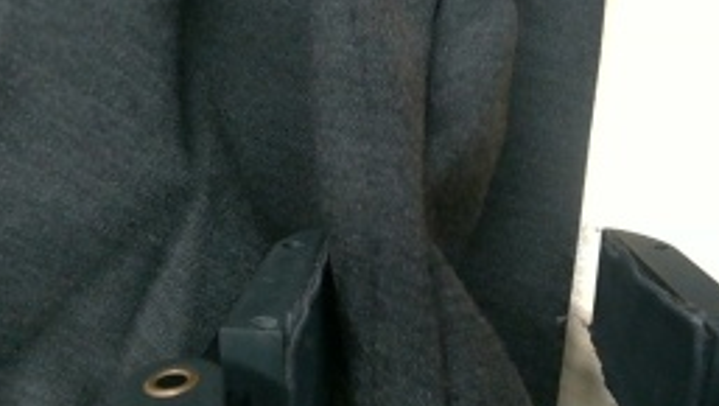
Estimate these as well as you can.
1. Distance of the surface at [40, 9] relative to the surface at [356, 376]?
0.101 meters
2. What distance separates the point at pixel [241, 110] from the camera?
0.126 meters
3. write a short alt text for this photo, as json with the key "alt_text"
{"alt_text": "close-up of dark grey fabric with soft folds between two black gripper jaws"}
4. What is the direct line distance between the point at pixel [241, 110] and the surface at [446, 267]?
0.057 meters
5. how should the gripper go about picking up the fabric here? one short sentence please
close the jaws gently on a raised fold and lift slowly so it doesn't snag.
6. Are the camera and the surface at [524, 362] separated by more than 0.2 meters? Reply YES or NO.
NO
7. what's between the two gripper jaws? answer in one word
fabric
